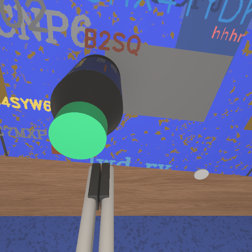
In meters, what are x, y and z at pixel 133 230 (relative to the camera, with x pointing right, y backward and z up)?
(0.023, -0.533, -0.333)

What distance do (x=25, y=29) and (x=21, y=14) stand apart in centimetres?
1.1

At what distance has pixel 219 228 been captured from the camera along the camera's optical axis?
55.8 cm

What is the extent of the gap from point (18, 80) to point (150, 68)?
0.140m

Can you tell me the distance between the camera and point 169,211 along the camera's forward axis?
0.313 metres

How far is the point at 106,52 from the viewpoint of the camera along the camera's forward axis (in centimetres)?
16.4

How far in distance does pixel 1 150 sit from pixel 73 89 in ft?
0.646

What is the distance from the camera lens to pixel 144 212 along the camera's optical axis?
12.28 inches

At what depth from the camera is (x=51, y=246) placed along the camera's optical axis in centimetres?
47.9

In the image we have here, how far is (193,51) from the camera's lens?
16.9 centimetres

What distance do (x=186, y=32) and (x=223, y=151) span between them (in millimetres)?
167

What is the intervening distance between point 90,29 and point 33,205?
295 millimetres

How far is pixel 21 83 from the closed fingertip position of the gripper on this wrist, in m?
0.135

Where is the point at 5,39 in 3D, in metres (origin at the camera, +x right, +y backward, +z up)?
(-0.115, -0.153, 0.082)

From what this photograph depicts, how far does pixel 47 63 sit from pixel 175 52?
0.129 meters

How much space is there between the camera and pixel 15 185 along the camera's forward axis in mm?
258

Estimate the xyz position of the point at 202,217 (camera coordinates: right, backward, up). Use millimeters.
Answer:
(261, -585, -313)

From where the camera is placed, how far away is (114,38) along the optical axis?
15.9cm

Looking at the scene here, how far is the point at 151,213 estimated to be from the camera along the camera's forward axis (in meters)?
0.314

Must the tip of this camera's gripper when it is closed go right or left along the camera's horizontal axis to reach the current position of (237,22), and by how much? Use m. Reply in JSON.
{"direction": "right", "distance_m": 0.119}
